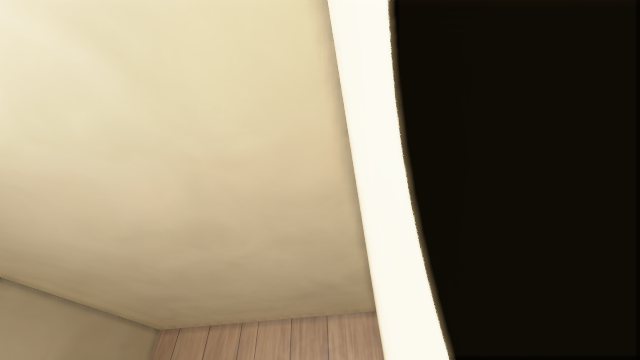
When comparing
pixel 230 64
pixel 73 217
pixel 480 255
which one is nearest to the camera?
pixel 480 255

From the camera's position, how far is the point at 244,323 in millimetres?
2033

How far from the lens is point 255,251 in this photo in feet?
3.727

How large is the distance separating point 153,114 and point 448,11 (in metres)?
0.686

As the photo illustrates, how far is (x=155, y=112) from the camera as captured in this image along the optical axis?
23.61 inches

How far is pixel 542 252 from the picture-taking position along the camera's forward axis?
64 mm

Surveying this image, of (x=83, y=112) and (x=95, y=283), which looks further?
(x=95, y=283)

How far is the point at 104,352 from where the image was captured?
5.529 feet

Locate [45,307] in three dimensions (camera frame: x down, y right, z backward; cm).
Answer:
(72.2, -155.5, -142.1)

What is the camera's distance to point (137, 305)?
5.414 feet

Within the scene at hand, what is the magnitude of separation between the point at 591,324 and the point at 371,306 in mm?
1988

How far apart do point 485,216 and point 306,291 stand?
1.605 metres

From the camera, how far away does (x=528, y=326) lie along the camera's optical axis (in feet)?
0.245

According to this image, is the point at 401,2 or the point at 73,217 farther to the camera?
the point at 73,217

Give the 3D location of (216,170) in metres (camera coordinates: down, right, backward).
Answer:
(-0.028, -0.309, -0.749)

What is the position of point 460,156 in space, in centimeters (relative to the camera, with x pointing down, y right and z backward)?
(-1.0, 5.7, -10.2)

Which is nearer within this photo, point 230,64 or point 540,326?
point 540,326

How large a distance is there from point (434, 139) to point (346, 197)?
0.737 m

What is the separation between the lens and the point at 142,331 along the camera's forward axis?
77.97 inches

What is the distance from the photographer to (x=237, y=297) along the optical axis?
1.587 metres

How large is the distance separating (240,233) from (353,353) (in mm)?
1355

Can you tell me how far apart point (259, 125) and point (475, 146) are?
598 millimetres

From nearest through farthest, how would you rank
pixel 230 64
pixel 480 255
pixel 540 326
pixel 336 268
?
pixel 540 326 < pixel 480 255 < pixel 230 64 < pixel 336 268
